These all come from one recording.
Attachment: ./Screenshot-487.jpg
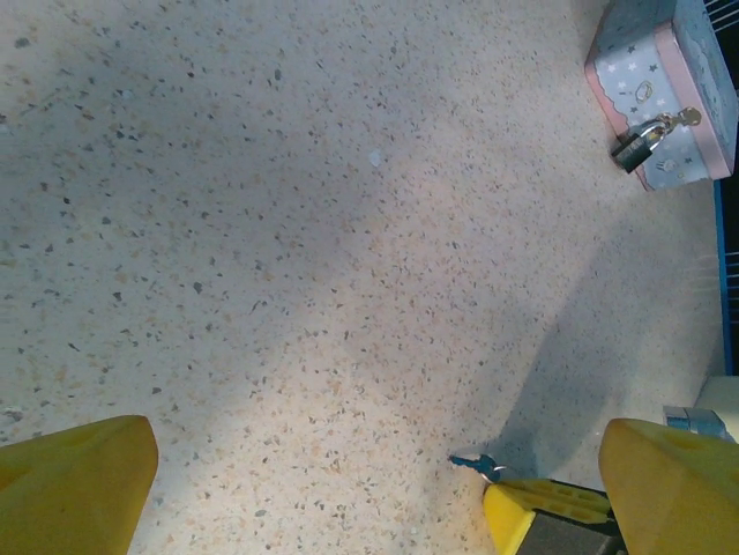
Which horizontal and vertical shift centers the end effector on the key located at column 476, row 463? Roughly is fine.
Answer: Move 59 millimetres to the right and 142 millimetres down to align with the key located at column 476, row 463.
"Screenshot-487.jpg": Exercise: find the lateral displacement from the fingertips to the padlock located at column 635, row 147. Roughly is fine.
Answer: Best guess: 248 millimetres to the right.
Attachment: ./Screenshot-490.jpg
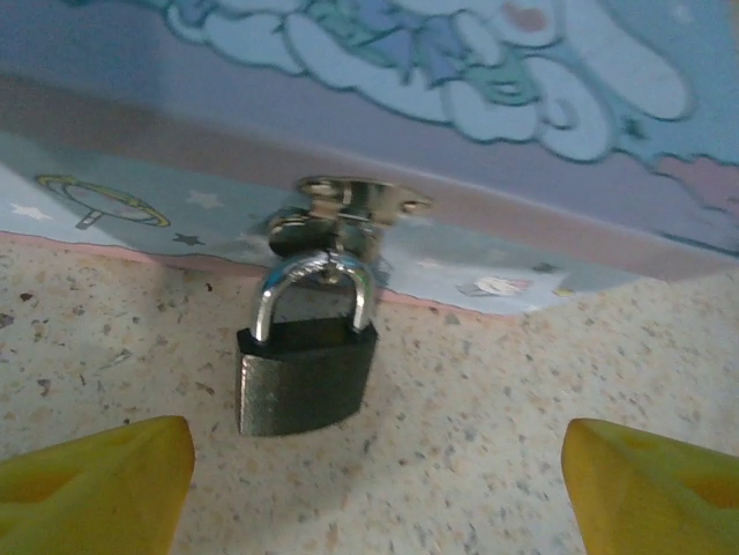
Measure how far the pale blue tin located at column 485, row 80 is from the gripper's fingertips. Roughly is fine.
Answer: The pale blue tin located at column 485, row 80 is 71 millimetres away.
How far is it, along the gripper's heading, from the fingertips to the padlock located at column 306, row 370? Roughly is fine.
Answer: Still 12 millimetres.
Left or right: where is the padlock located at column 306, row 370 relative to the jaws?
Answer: It's left for the padlock located at column 306, row 370.
